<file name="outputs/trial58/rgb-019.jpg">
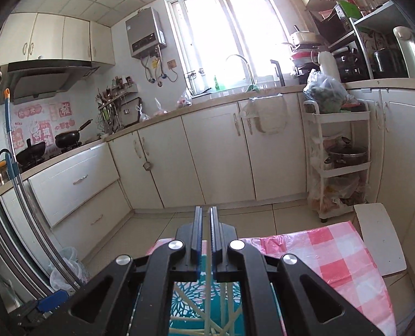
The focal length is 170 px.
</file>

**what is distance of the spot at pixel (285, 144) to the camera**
0.9 meters.

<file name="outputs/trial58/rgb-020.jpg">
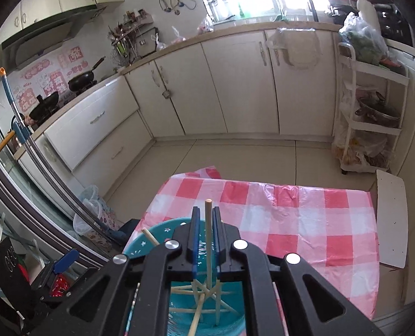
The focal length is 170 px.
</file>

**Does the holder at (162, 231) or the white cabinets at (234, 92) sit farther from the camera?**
The white cabinets.

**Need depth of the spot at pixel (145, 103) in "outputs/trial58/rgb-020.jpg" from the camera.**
1.2 meters.

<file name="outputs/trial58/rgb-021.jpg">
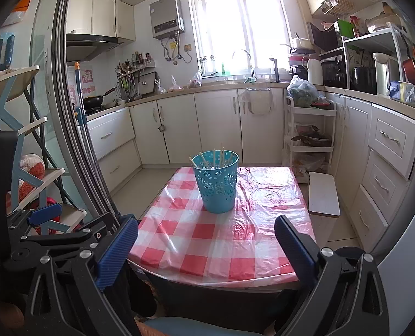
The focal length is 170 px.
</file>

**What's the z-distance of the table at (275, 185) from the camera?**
0.6 meters.

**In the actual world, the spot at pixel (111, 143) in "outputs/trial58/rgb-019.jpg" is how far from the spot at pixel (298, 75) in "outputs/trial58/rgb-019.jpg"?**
1.6 meters.

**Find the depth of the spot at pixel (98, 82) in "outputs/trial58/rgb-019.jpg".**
1.5 meters.

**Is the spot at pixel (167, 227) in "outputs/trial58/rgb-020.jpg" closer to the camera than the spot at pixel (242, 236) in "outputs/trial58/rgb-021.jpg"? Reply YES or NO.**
YES.

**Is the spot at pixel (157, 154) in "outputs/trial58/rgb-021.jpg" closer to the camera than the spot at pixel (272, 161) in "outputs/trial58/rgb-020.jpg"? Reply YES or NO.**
NO.

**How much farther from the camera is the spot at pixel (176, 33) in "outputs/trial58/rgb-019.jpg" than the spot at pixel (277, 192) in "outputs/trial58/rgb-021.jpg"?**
0.8 meters.

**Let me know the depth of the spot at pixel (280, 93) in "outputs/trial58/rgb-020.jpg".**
0.8 meters.

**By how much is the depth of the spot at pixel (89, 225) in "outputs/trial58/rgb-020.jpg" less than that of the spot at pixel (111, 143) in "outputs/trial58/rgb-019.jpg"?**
0.7 meters.

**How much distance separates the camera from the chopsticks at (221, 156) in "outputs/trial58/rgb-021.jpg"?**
0.5 meters.

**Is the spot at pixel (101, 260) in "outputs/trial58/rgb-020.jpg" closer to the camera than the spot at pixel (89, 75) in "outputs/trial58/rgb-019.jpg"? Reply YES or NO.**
YES.

